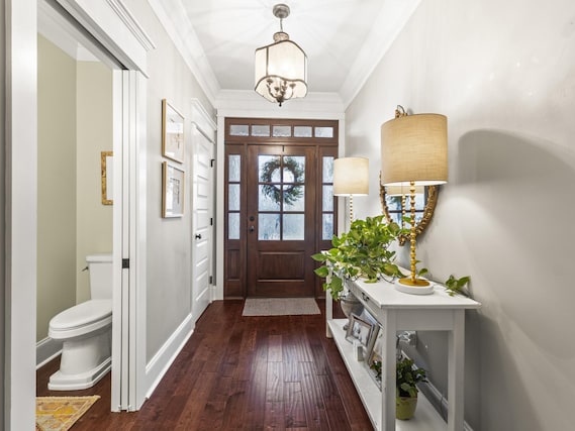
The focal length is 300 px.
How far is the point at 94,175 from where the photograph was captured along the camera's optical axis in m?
2.60

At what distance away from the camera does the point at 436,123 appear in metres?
1.26

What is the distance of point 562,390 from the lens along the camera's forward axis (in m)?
0.91

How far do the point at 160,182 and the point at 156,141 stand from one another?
0.89 feet

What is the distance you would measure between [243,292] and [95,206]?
197 centimetres

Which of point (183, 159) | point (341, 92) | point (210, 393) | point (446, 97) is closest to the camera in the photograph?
point (446, 97)

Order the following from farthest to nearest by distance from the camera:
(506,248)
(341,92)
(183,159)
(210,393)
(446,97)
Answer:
(341,92) → (183,159) → (210,393) → (446,97) → (506,248)

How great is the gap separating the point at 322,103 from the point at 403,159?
9.17 feet

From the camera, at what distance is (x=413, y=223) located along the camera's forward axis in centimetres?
140

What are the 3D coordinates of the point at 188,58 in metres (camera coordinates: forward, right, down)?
(2.54, -0.85, -1.35)

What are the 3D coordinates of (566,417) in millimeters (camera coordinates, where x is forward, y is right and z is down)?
(901, 851, 617)

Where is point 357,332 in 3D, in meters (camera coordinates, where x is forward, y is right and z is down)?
(2.20, 0.52, 0.87)

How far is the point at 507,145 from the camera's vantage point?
3.68 ft

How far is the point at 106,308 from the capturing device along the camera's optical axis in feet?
6.91

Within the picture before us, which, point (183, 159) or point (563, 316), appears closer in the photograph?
point (563, 316)

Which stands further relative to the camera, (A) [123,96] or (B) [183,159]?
(B) [183,159]

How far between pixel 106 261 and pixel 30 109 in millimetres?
1736

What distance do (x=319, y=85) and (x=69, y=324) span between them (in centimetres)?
328

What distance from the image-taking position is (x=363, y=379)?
5.86ft

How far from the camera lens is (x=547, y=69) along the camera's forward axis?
3.15 ft

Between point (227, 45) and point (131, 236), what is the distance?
6.35 feet

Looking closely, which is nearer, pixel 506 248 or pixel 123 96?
pixel 506 248

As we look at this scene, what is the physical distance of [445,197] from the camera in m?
1.56
